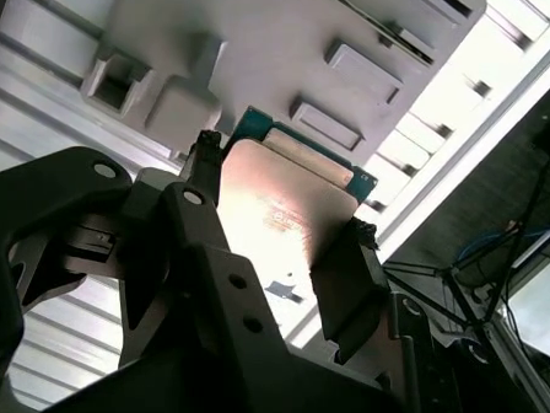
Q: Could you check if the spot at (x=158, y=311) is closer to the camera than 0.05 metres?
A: no
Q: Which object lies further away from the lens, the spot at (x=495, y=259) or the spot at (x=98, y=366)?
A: spot at (x=495, y=259)
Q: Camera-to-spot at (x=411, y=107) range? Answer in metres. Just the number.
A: 0.384
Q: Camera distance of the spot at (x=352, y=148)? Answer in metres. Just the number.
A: 0.378
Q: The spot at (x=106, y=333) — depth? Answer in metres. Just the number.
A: 0.480
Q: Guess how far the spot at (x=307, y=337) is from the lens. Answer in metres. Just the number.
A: 0.491
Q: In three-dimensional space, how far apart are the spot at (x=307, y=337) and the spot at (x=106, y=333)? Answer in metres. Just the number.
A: 0.205
